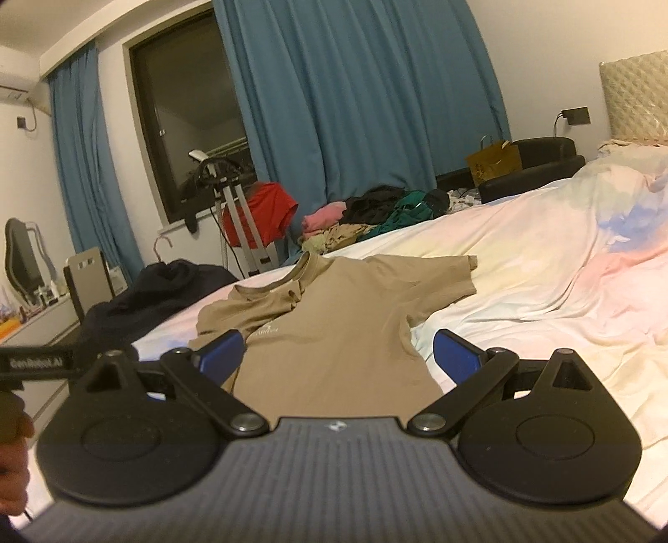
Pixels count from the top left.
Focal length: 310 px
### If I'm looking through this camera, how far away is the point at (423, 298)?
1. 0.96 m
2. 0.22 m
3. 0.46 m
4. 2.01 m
3

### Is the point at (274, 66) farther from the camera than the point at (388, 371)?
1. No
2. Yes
2

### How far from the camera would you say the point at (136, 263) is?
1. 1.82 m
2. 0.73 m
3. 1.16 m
1

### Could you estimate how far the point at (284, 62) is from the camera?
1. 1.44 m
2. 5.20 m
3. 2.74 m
1

